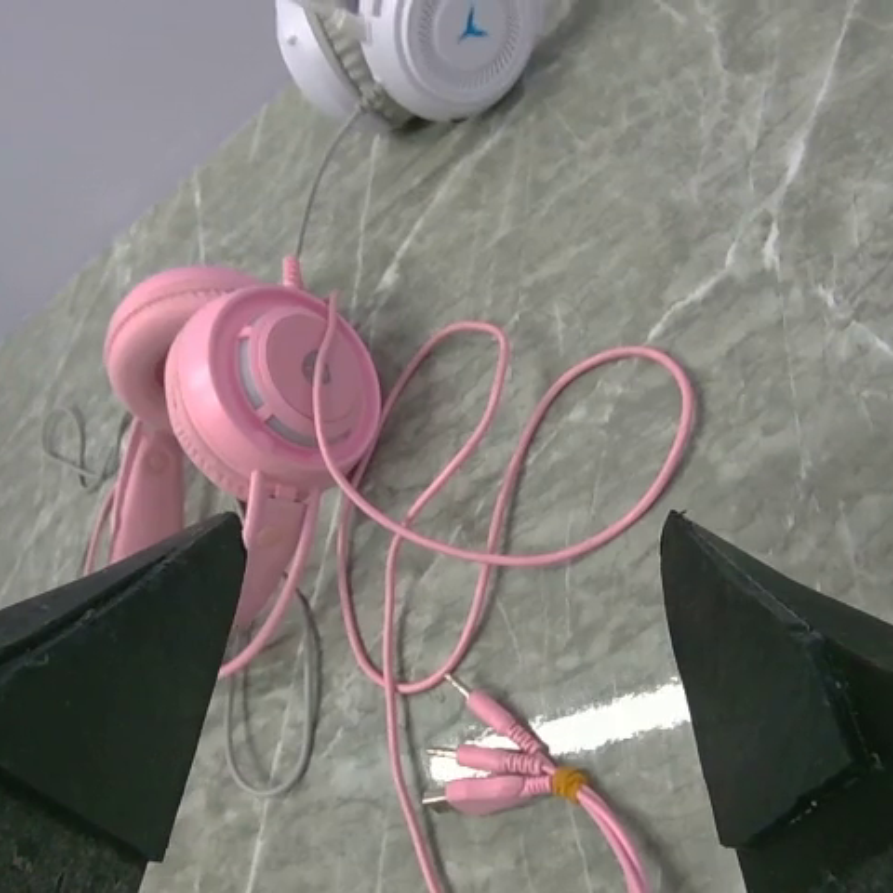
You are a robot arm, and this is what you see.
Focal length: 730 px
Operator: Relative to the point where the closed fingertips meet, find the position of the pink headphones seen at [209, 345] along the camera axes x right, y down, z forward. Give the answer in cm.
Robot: [-10.9, -6.1, 16.8]
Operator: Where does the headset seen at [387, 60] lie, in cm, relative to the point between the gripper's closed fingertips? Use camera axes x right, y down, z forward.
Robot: [-3.9, -21.5, 22.5]
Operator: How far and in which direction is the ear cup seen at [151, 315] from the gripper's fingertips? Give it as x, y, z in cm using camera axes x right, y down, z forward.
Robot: [-15.8, -8.3, 22.0]
